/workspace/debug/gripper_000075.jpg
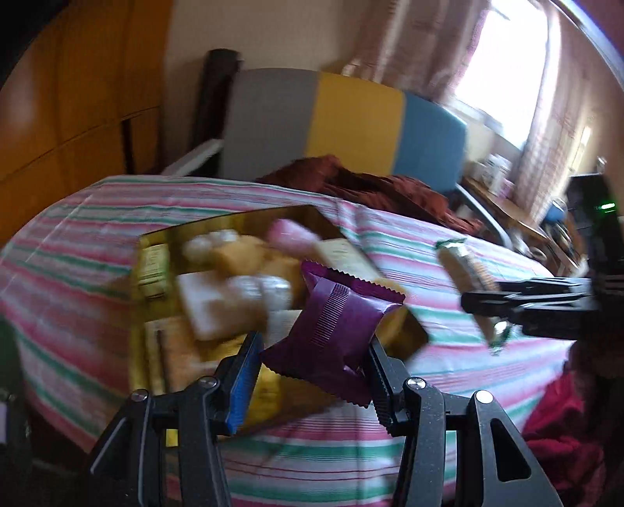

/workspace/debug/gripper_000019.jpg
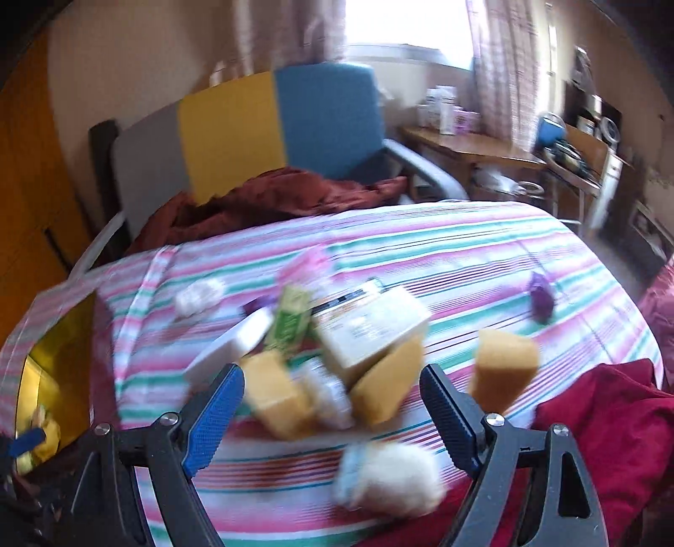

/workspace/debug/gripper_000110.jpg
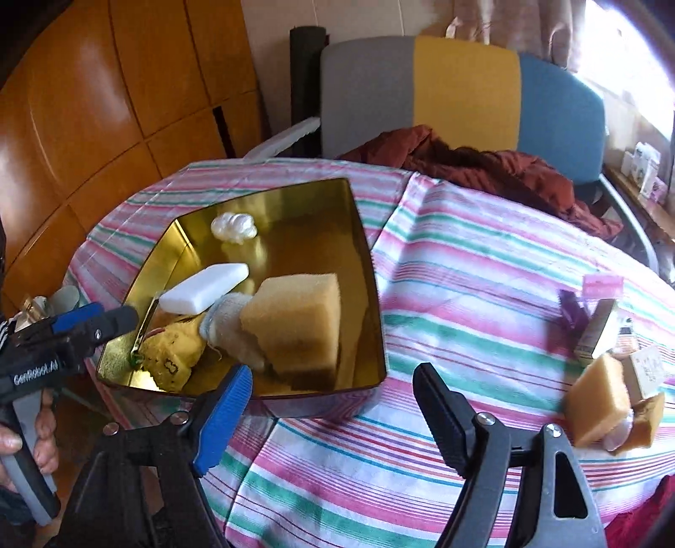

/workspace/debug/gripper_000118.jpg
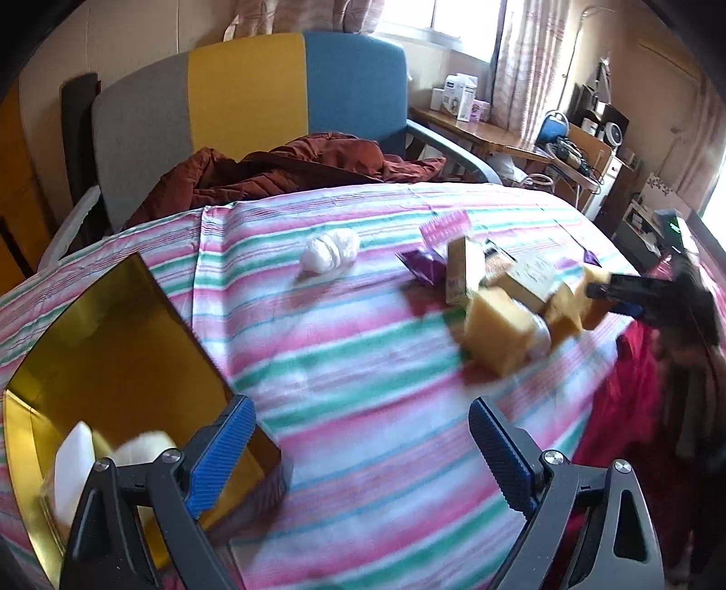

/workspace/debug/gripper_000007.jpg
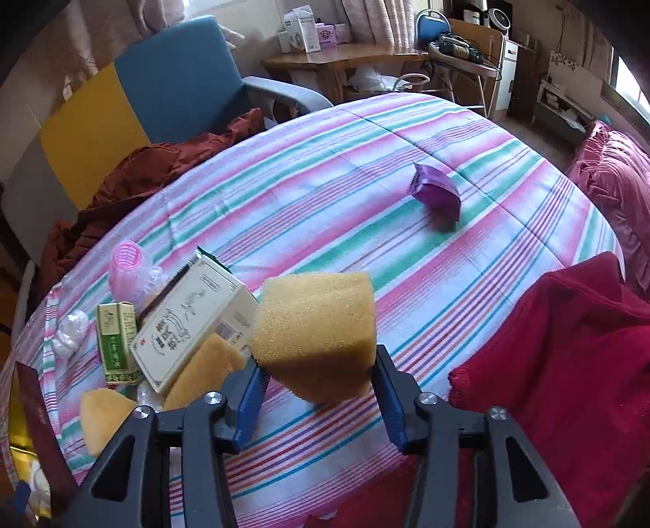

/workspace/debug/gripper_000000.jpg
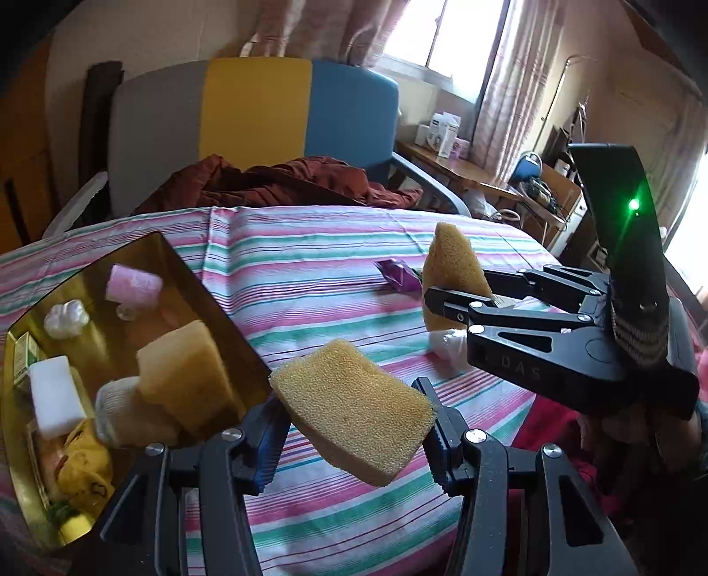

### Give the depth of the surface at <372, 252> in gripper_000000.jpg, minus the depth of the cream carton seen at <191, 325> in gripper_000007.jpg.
27.7 centimetres.

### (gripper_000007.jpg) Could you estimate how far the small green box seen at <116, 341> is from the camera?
~15.6 centimetres.

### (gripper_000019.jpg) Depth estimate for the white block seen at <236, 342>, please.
~19.4 centimetres.

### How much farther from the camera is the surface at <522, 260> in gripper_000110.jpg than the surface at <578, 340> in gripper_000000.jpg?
17.7 centimetres.

